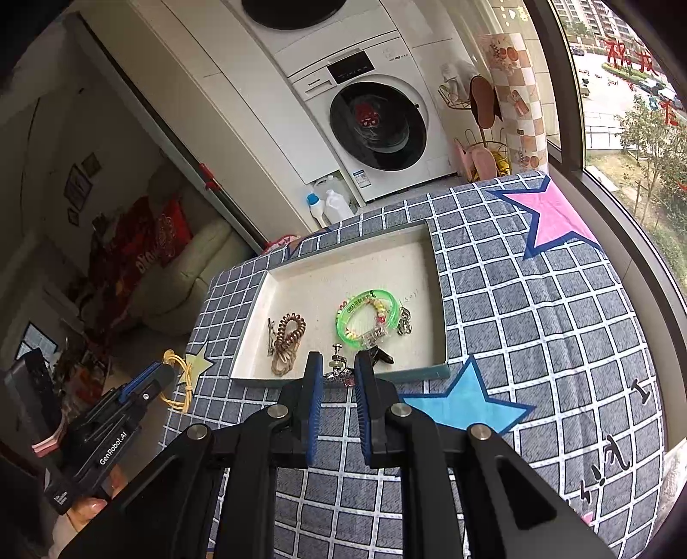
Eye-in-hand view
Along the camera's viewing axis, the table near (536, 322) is 21.3 cm out.
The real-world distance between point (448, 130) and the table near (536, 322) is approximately 128.7 cm.
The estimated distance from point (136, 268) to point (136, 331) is 79.8 cm.
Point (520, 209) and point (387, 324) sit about 26.7 cm from each other.
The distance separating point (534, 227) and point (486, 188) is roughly 12.0 cm.
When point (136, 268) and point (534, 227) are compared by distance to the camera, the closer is point (534, 227).
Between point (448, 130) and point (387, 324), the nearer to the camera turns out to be point (387, 324).
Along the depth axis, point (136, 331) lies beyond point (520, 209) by 183.5 cm.
